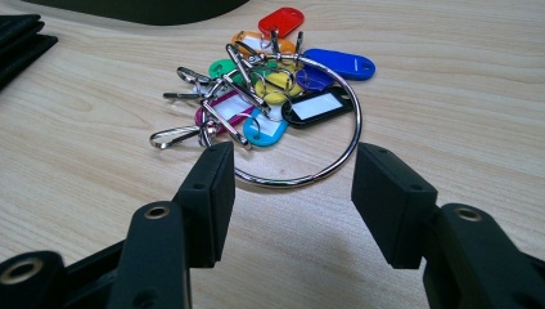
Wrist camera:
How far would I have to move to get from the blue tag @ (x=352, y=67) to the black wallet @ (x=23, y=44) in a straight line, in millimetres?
247 mm
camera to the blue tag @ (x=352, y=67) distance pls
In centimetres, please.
Around 17.6 cm.
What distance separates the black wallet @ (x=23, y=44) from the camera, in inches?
8.4 in, roughly.
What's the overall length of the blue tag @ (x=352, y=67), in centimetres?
3.9 cm, roughly.
